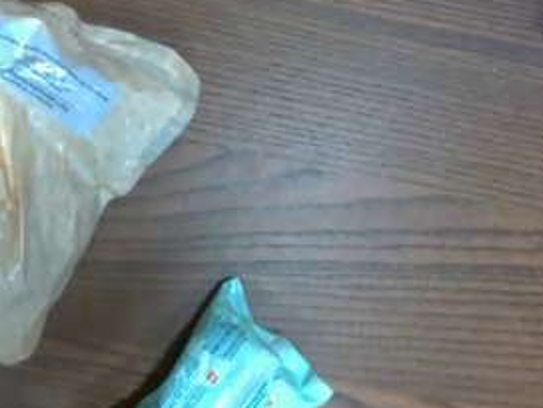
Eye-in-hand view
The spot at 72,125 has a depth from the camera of 315 millimeters.
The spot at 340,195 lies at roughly 385 millimeters from the camera.
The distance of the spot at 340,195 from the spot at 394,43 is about 93 millimeters.
